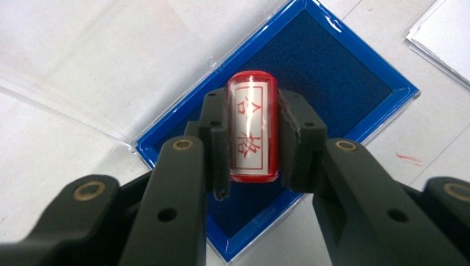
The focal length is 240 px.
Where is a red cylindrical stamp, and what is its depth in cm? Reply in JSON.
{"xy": [252, 85], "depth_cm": 10.1}
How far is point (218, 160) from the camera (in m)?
0.086
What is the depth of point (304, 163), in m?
0.086
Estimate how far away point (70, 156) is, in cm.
15.9
